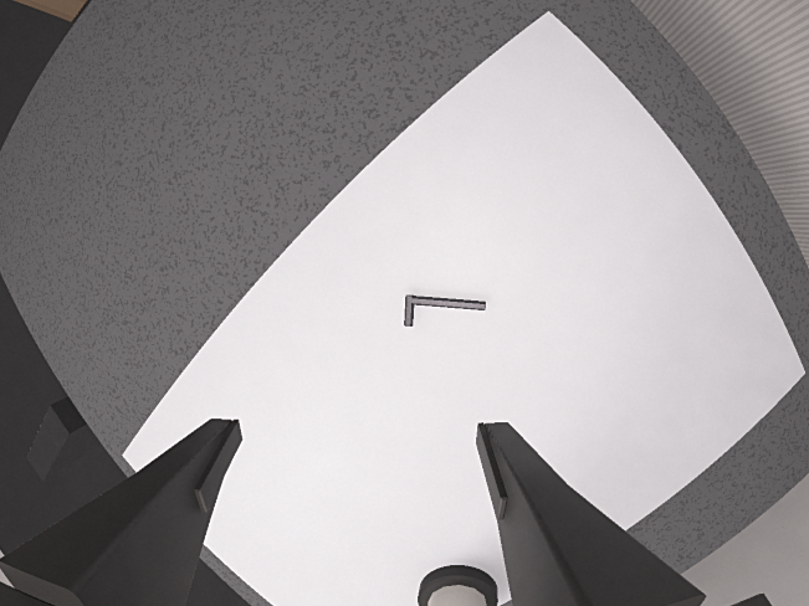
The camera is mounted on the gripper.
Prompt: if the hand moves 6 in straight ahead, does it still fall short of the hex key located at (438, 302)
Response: Yes

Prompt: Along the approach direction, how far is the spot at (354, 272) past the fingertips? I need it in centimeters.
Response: 27.1 cm

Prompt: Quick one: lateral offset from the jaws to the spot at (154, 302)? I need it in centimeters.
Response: Left by 24.8 cm

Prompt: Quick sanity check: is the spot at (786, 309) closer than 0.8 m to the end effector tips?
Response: Yes

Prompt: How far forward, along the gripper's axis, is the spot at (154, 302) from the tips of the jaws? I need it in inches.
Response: 12.1 in

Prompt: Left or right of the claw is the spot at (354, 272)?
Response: Left

